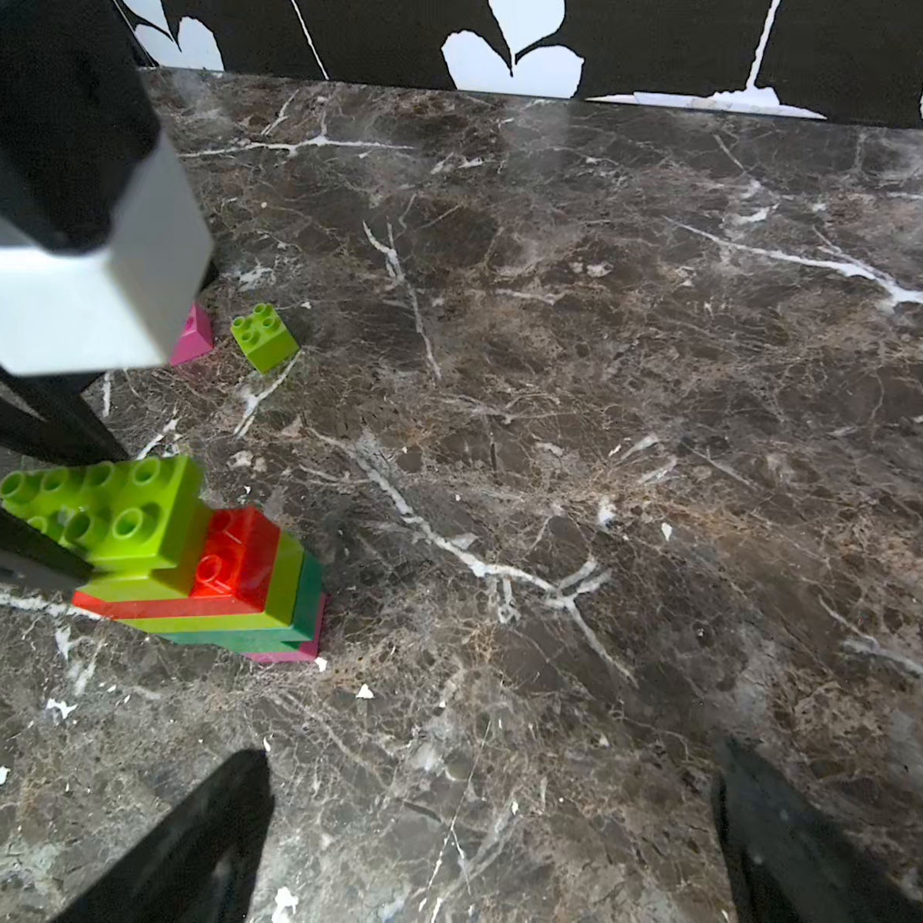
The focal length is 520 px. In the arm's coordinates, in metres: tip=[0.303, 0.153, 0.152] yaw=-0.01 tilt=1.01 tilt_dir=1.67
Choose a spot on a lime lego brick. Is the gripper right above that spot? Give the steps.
Lime lego brick: pixel (265, 341)
Spot straight below the gripper: (546, 793)
Offset right in the picture ≈ -0.172 m
Offset up in the picture ≈ 0.239 m
Picture right, in the arm's axes = (cos(yaw), sin(yaw)) = (cos(-0.01), sin(-0.01)) = (1.000, -0.010)
Picture up, in the arm's axes = (-sin(yaw), cos(yaw)) = (0.010, 1.000)
Move = offset right * picture right + offset up * picture up = -0.172 * (1.000, -0.010) + 0.239 * (0.010, 1.000) = (-0.170, 0.241) m
New position = tip + move = (0.303, 0.153) + (-0.170, 0.241) = (0.133, 0.394) m
Length of the move = sqrt((-0.170)^2 + 0.241^2) = 0.295 m
Lined up (within 0.02 m)? 0.295 >= 0.02, so no
